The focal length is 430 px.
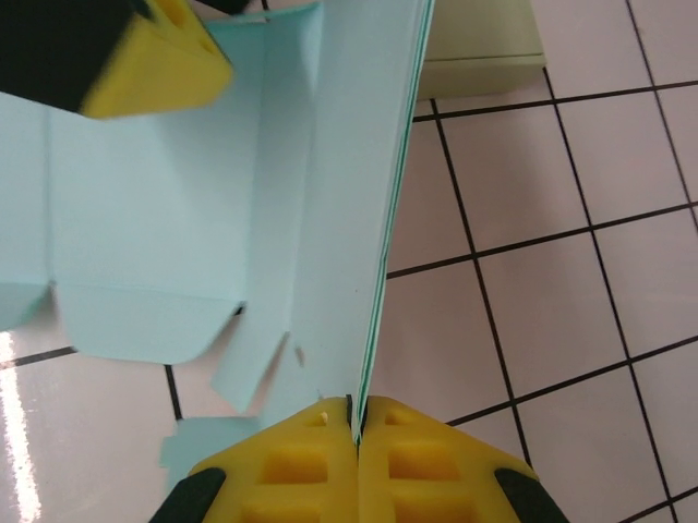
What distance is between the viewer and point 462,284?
0.285 metres

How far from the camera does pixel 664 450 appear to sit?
30.4cm

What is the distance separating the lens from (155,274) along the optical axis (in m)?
0.230

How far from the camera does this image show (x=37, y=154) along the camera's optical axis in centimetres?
21.5

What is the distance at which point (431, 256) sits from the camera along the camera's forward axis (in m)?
0.282

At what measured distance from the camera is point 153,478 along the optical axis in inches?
8.91

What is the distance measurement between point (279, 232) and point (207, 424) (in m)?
0.117

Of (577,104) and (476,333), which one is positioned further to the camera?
(577,104)

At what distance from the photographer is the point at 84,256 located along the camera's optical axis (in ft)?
0.738

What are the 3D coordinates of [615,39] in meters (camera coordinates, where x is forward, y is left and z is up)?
(0.346, -0.217, 0.184)

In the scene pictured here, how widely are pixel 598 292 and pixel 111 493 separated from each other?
331 millimetres

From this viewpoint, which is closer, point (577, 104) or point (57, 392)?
point (57, 392)

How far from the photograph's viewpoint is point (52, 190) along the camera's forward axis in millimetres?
219

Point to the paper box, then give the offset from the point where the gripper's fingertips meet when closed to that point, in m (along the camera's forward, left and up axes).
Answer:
(142, 218), offset (0.133, 0.111, 0.059)

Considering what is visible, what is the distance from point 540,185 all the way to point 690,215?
138 mm

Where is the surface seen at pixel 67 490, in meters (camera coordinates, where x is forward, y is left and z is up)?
(0.216, 0.143, -0.114)

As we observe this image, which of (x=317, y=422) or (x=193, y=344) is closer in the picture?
(x=317, y=422)

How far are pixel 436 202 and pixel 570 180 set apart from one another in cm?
11.1
